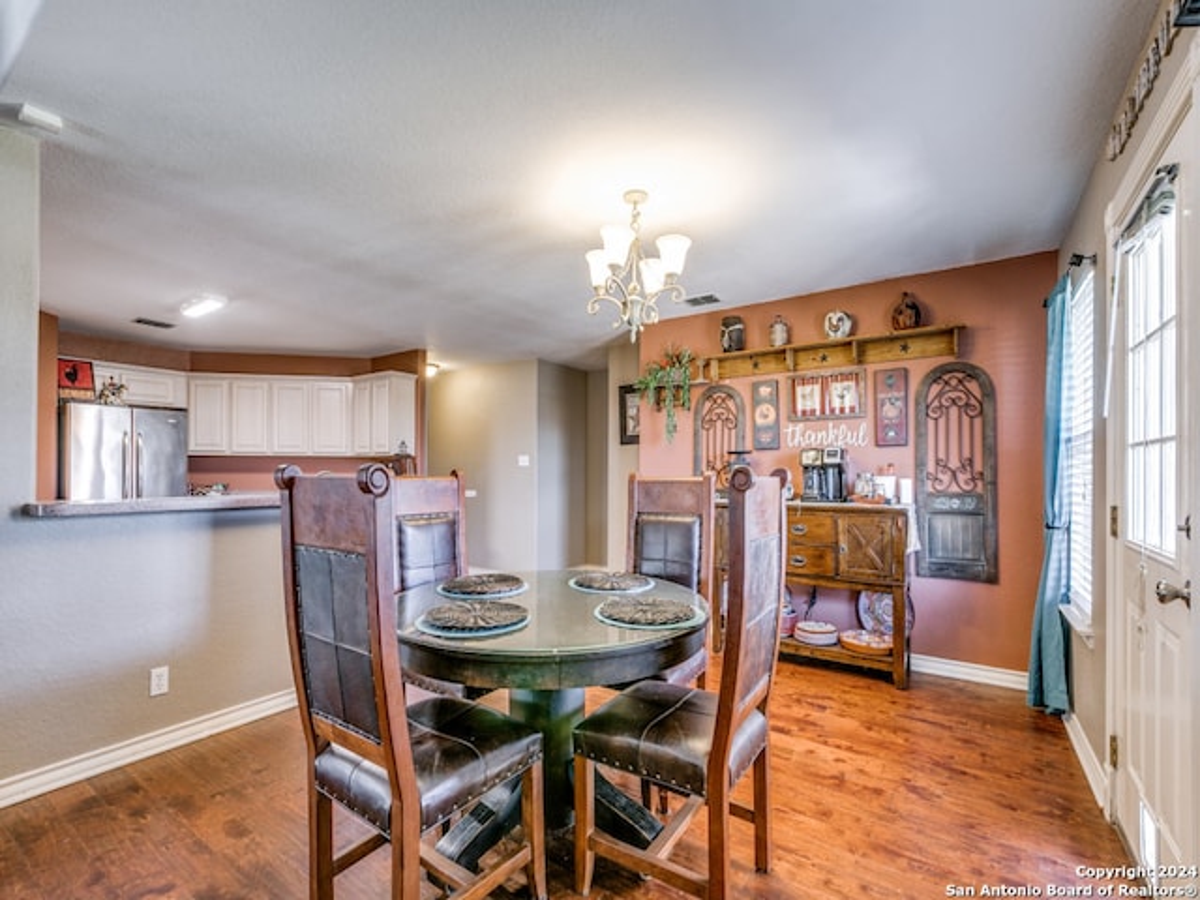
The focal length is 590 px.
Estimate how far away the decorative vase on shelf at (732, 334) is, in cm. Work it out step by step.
Edges: (732, 315), (732, 352)
Physical size ≈ 27.1 cm
Size in pixels = 352 - 315 = 37 px
Depth = focal length × physical size / size in pixels = 590 × 27.1 / 37 = 432.1 cm
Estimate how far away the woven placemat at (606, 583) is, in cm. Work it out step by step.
Edges: (569, 582), (653, 582)
Physical size ≈ 31.9 cm
Size in pixels = 653 - 569 = 84 px
Depth = focal length × physical size / size in pixels = 590 × 31.9 / 84 = 224.1 cm
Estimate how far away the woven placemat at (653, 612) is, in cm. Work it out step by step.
Edges: (596, 610), (698, 614)
Physical size ≈ 30.6 cm
Size in pixels = √((698 - 596)² + (614 - 610)²) = 102 px
Depth = focal length × physical size / size in pixels = 590 × 30.6 / 102 = 177.0 cm
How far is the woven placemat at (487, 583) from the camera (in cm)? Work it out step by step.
Edges: (439, 587), (525, 582)
Physical size ≈ 30.8 cm
Size in pixels = √((525 - 439)² + (587 - 582)²) = 86 px
Depth = focal length × physical size / size in pixels = 590 × 30.8 / 86 = 211.3 cm
